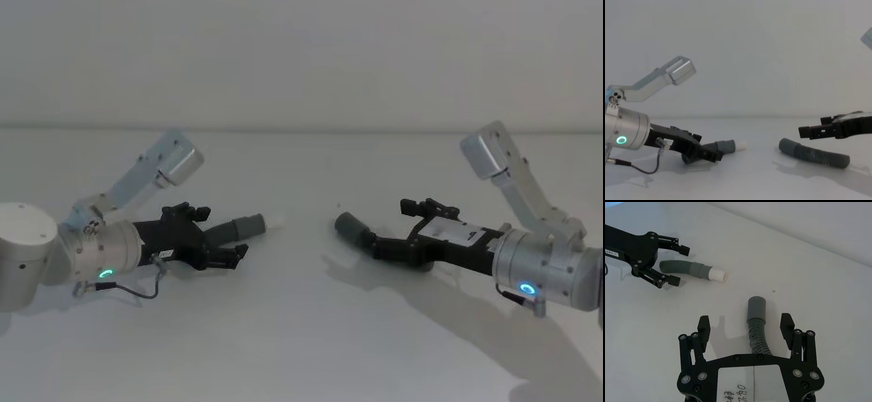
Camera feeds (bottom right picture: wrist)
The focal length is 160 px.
### closer to camera: point (688, 318) or point (862, 370)? Reply in plain English.
Point (862, 370) is nearer the lens.

### i need the depth for point (659, 324)
Reply in plain English.
I'd say 0.251 metres.

### depth of the plain grey cuff near (756, 308)
Reply in plain English.
Close to 0.219 metres.

